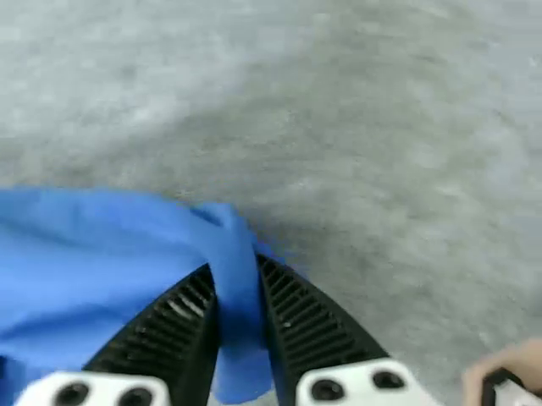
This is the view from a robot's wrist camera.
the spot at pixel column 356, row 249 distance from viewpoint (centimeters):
21
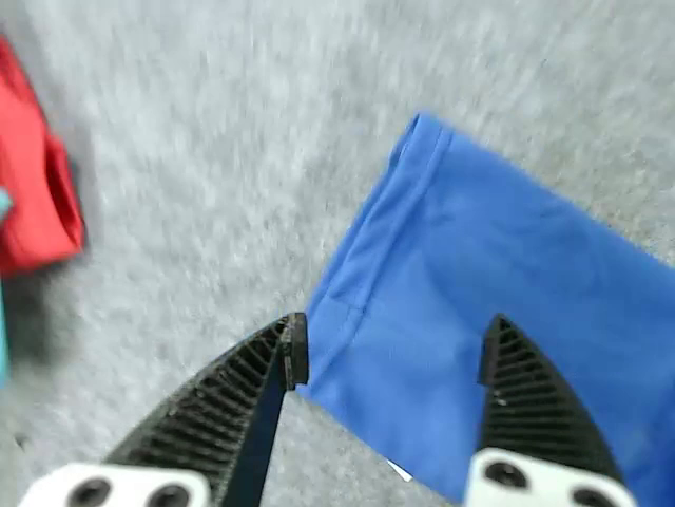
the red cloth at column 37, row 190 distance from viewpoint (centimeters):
22
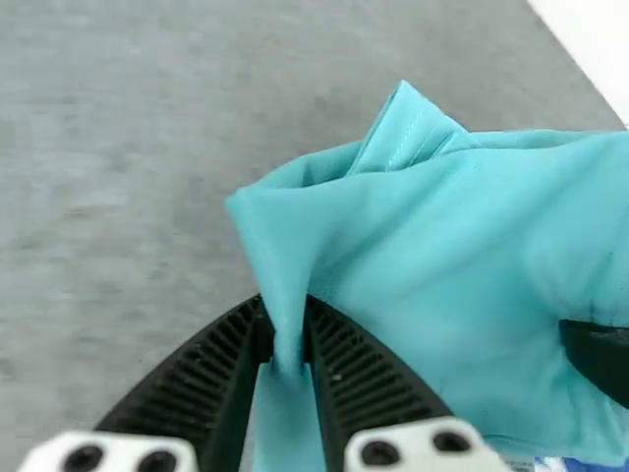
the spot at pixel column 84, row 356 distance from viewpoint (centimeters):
25
